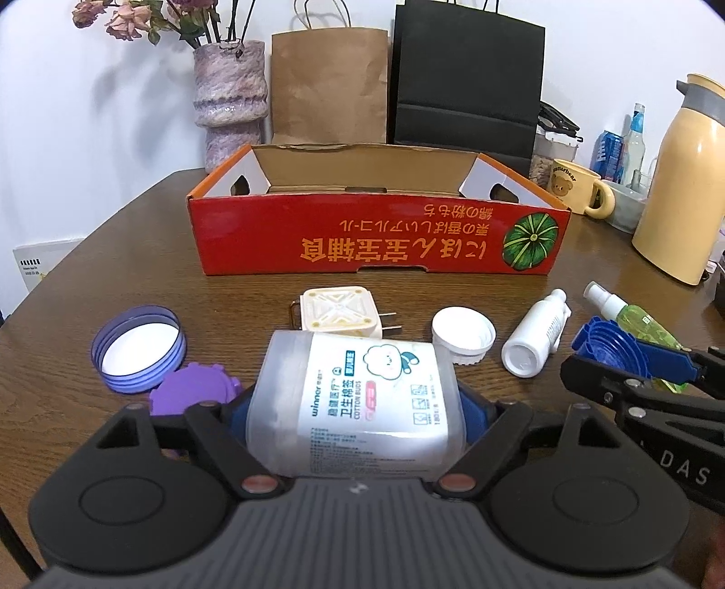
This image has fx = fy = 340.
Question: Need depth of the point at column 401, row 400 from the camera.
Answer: Roughly 113 millimeters.

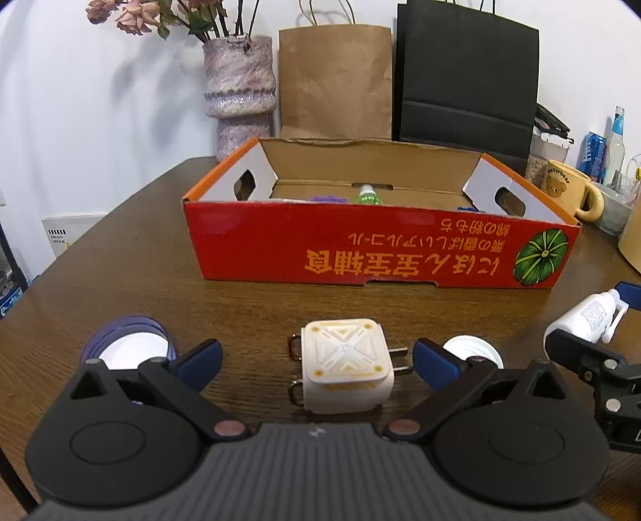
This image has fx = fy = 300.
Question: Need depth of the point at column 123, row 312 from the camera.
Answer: Roughly 201 millimeters.

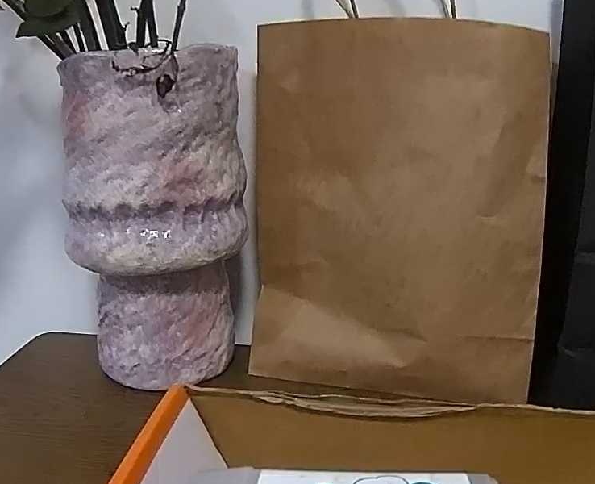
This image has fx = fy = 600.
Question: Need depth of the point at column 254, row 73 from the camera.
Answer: Roughly 455 millimeters.

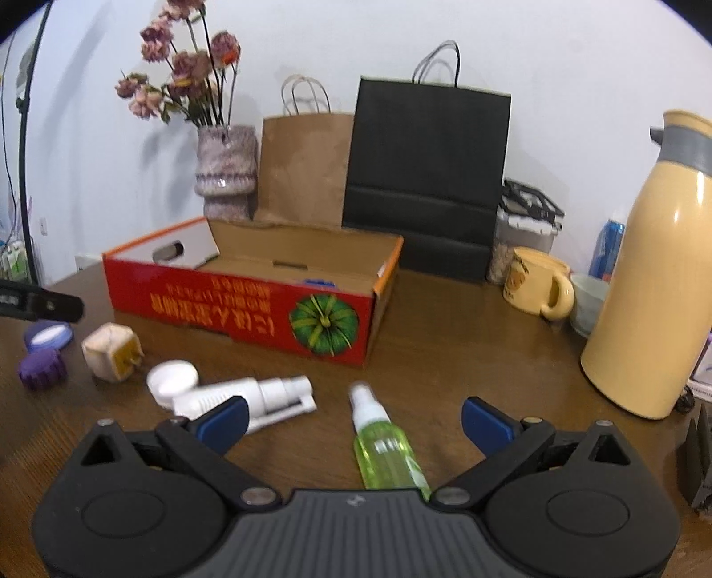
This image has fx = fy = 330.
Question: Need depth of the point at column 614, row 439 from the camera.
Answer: Roughly 68 millimeters.

